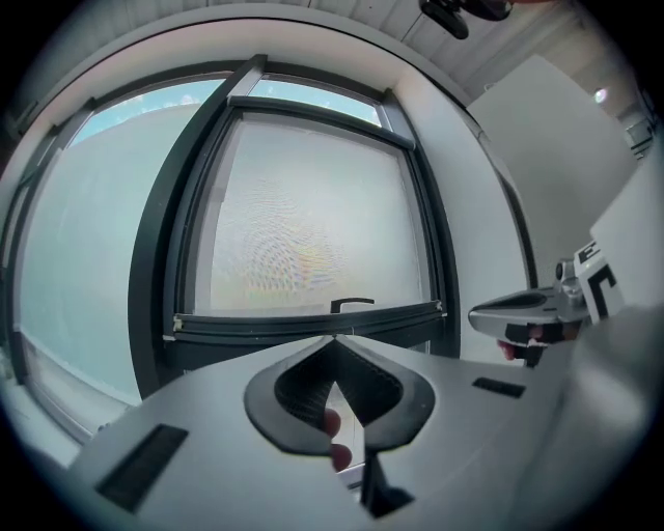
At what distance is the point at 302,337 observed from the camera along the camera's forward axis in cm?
34.6

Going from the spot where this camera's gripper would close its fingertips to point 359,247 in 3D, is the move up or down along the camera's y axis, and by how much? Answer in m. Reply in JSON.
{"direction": "up", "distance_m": 0.106}

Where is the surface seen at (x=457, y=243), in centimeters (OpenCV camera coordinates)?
(48.3, -7.7, 51.5)

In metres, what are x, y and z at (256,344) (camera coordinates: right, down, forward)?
(-0.171, 0.185, 0.310)

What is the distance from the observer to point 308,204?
0.49m

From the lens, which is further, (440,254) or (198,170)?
(440,254)

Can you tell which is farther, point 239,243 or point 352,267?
point 352,267

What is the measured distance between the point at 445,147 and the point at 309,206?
0.66 meters

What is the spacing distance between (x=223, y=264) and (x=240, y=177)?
0.939 ft

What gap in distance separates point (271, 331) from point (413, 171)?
82.1cm

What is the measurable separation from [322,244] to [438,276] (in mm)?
437

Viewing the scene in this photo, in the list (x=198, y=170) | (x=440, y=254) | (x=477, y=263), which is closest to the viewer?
(x=198, y=170)

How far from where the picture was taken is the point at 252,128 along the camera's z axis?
47.0 centimetres

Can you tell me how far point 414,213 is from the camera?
617mm

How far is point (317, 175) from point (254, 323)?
0.51 m

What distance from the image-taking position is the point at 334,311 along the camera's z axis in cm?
41.4

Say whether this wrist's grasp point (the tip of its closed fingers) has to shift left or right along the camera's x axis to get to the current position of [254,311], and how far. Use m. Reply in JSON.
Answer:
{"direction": "left", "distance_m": 0.214}

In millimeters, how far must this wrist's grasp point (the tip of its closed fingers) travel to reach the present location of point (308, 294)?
337

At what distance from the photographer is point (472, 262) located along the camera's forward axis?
0.45 metres

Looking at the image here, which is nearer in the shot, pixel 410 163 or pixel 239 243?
pixel 239 243

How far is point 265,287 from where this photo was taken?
400 millimetres

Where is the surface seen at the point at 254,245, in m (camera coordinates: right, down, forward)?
(-0.219, -0.050, 0.411)

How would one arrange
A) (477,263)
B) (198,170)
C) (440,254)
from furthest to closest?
(440,254), (477,263), (198,170)

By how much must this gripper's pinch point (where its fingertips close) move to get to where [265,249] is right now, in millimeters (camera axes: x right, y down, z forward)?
(-198, -92, 309)

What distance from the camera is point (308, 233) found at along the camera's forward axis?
470 millimetres

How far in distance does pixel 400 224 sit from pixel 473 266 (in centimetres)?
32.1

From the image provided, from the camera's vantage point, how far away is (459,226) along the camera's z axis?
1.652 ft
